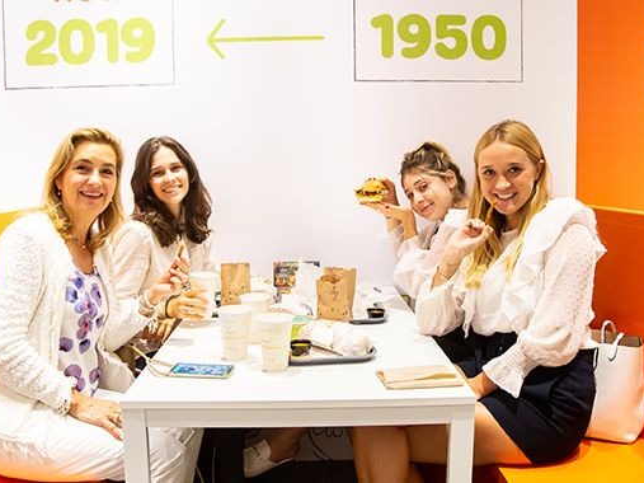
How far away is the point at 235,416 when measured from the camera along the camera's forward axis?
1412 millimetres

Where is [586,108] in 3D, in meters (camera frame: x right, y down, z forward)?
(1.26, -0.63, 2.92)

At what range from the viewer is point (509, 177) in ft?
6.48

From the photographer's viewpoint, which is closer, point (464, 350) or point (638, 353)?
point (638, 353)

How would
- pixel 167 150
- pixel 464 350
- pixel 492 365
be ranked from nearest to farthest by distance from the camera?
pixel 492 365, pixel 464 350, pixel 167 150

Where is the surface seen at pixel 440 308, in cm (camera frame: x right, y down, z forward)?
(38, 21, 194)

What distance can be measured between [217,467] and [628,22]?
251cm

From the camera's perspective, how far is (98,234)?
2077 mm

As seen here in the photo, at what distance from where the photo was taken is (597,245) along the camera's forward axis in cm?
179

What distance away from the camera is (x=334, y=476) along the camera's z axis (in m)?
2.84

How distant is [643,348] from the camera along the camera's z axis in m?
1.88

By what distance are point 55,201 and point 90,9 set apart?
51.8 inches

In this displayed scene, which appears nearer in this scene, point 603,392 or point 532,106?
point 603,392

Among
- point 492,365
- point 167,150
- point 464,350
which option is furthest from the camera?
point 167,150

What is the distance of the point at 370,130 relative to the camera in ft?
9.59

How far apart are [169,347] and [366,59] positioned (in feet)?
5.70

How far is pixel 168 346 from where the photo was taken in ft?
5.96

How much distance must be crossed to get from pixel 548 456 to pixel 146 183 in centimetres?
191

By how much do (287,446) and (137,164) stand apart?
1.38 metres

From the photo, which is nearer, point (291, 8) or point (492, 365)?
point (492, 365)

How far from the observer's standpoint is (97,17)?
9.29 feet

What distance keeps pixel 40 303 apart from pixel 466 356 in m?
1.45

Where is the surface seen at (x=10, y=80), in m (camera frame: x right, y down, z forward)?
(-1.48, -0.76, 2.85)
